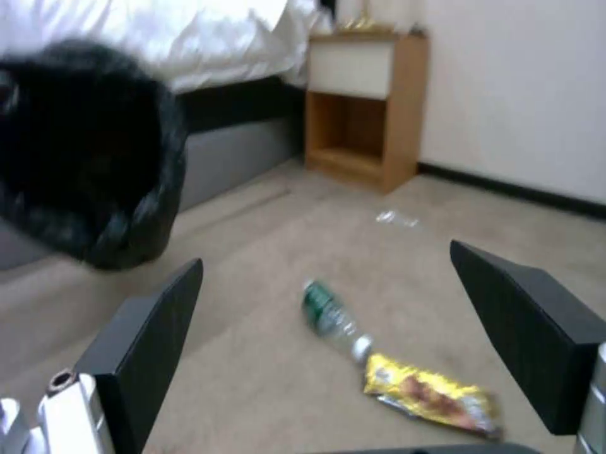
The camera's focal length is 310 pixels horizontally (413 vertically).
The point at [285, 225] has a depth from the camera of 39 in.
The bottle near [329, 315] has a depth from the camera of 23 in.
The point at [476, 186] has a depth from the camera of 50 in.
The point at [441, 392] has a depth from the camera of 19 in.
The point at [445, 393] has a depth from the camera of 19 in.
